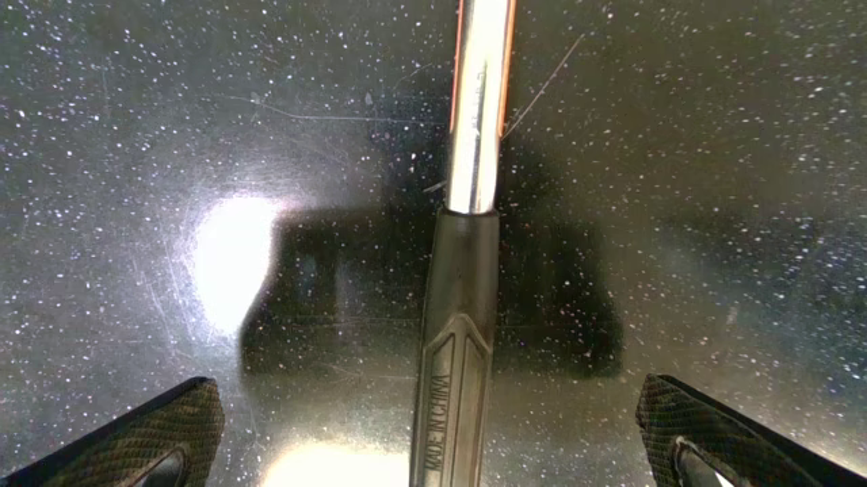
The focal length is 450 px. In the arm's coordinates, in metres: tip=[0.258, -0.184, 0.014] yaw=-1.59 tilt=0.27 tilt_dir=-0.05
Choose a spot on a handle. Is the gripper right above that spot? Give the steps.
Handle: at (462, 279)
Spot straight below the gripper: (432, 383)
Offset right in the picture ≈ 0.005 m
Offset up in the picture ≈ 0.026 m
Picture right, in the arm's axes = (cos(yaw), sin(yaw)) = (cos(-1.59), sin(-1.59)) = (-0.019, -1.000)
Picture up, in the arm's axes = (-sin(yaw), cos(yaw)) = (1.000, -0.019)
Move = offset right × picture right + offset up × picture up = 0.005 × (-0.019, -1.000) + 0.026 × (1.000, -0.019) = (0.026, -0.005) m
New position = tip + move = (0.258, -0.184) + (0.026, -0.005) = (0.284, -0.189) m
Length of the move = √(0.026² + (-0.005)²) = 0.026 m
Lined up (within 0.02 m)? 0.026 ≥ 0.02, so no
